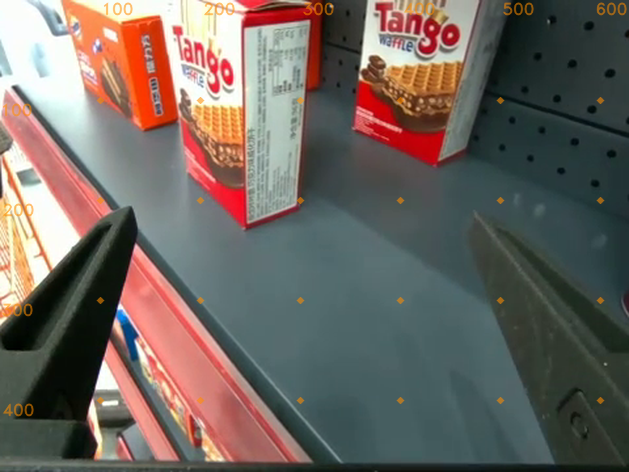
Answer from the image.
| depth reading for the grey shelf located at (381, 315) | 24 centimeters. |
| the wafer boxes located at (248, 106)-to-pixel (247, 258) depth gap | 4 centimeters. |
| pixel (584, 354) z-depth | 8 centimeters. |
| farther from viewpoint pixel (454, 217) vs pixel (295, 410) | Pixel (454, 217). |
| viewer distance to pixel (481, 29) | 29 centimeters. |
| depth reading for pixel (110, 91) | 39 centimeters. |
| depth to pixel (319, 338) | 22 centimeters. |
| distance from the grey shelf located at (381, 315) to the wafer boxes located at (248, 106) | 13 centimeters. |
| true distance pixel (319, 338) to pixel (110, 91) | 33 centimeters. |
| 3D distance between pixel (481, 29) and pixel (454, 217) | 13 centimeters. |
